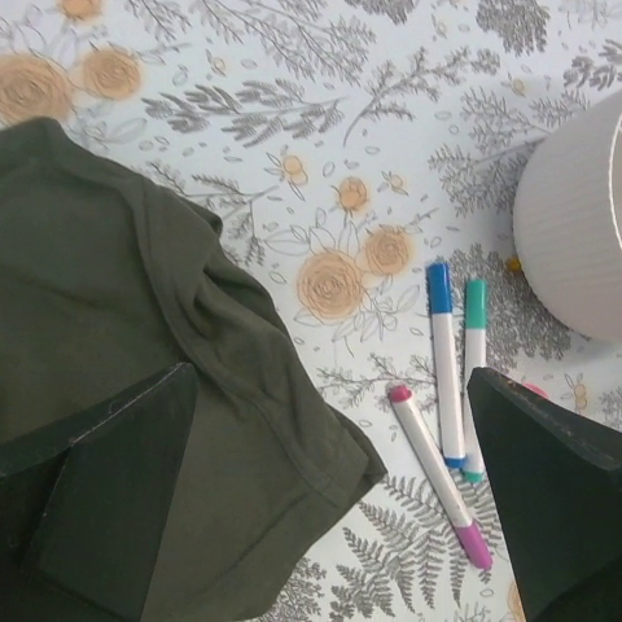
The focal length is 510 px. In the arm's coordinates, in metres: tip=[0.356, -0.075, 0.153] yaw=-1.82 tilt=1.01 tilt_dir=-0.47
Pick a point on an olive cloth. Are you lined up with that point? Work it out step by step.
Olive cloth: at (82, 279)
Spot straight below the gripper: (266, 372)
Gap right in the image ≈ -0.084 m
Gap up in the image ≈ 0.042 m
Image right, in the arm's axes = (cos(yaw), sin(yaw)) = (cos(-1.82), sin(-1.82)) = (-0.247, -0.969)
Image up, in the arm's axes = (-sin(yaw), cos(yaw)) = (0.969, -0.247)
Move = gap right · image right + gap up · image up = -0.084 · (-0.247, -0.969) + 0.042 · (0.969, -0.247) = (0.061, 0.071) m
New position = tip + move = (0.356, -0.075) + (0.061, 0.071) = (0.417, -0.004) m
Distance to move = √(0.061² + 0.071²) = 0.094 m
Lined up (within 0.02 m)? 0.094 ≥ 0.02, so no
